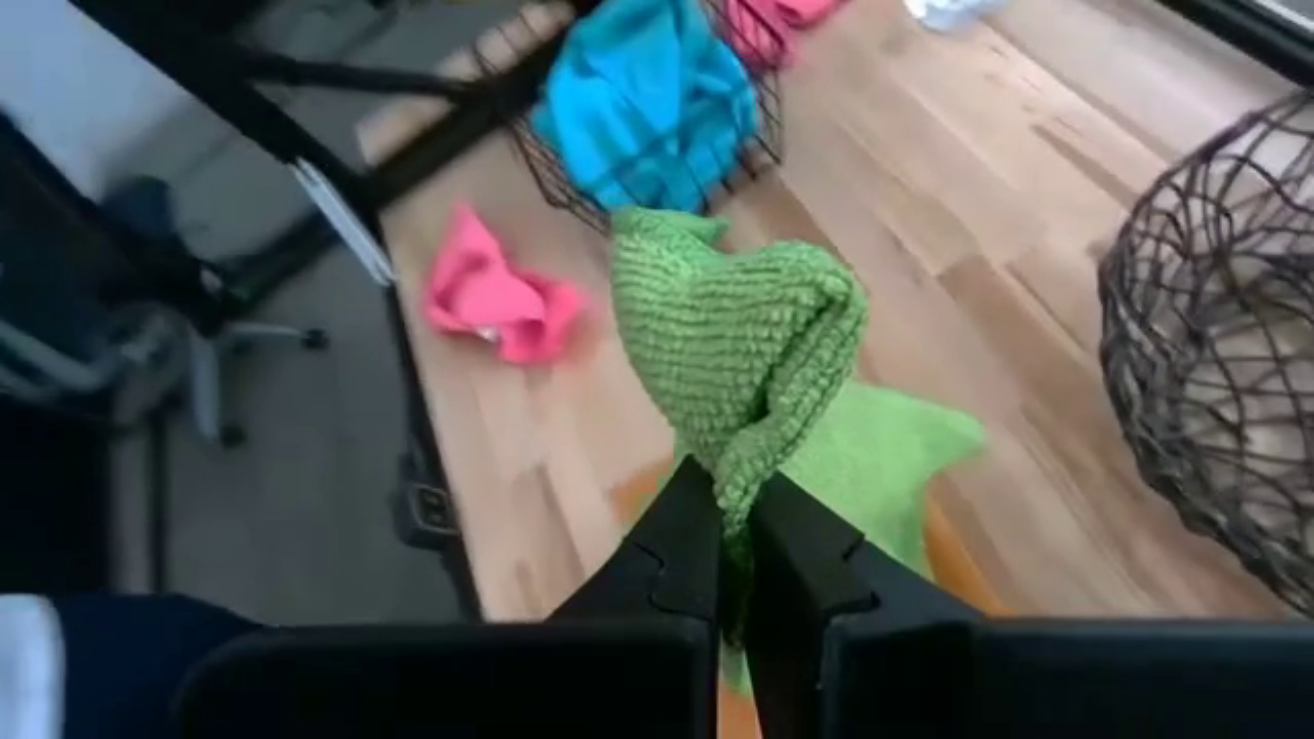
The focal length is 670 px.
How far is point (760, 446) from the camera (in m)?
0.09
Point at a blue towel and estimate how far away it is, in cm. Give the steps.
Position in the image: (645, 120)
Edges: (564, 169), (730, 49)
Apparent size = sqrt((730 - 564)**2 + (169 - 49)**2) = 205 px
True size ~ 18.7 cm
Distance from the camera = focal length * true size / apparent size = 670 * 18.7 / 205 = 61.1 cm
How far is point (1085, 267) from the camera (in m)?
0.47
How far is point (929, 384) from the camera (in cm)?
48.7
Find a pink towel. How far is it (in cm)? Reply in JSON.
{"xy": [495, 300], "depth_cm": 63.2}
